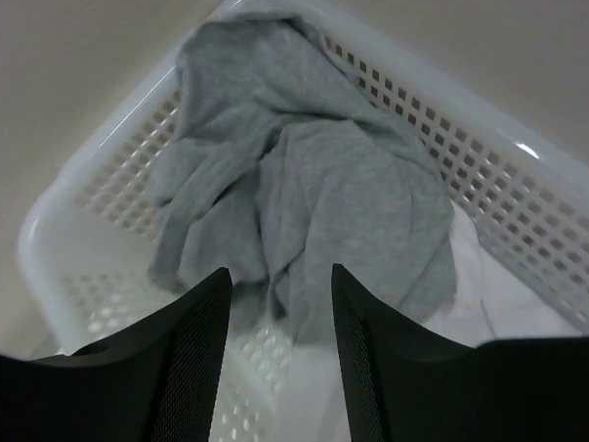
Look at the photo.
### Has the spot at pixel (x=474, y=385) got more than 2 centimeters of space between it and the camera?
Yes

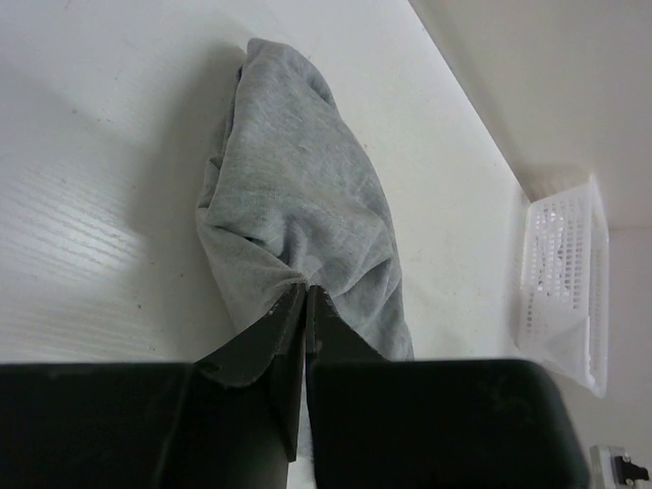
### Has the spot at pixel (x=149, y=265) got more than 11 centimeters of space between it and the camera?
Yes

